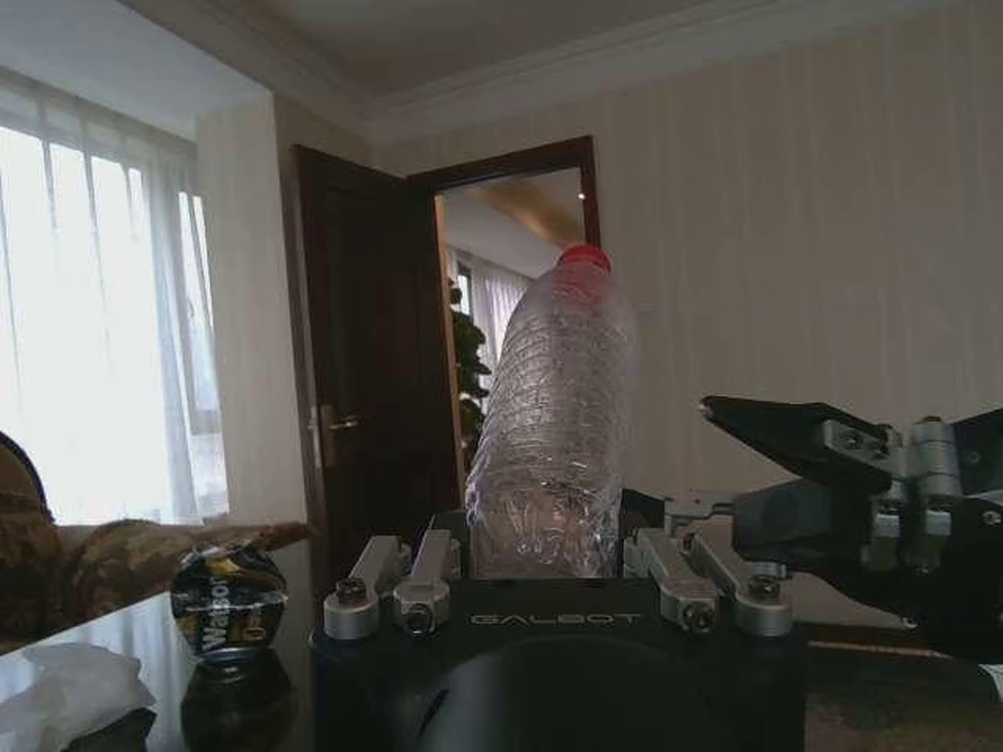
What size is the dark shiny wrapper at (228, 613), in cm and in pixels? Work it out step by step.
Real size: about 9.7 cm
Endpoints: (228, 547), (228, 660)
Size in the image = 660 - 547 = 113 px
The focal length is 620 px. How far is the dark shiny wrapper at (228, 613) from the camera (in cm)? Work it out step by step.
Depth = focal length * real size / size in the image = 620 * 9.7 / 113 = 53.2 cm
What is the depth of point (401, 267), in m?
2.762
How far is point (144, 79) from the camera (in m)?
2.221
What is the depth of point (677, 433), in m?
2.587
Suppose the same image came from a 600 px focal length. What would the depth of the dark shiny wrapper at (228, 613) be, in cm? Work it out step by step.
Depth = focal length * real size / size in the image = 600 * 9.7 / 113 = 51.5 cm
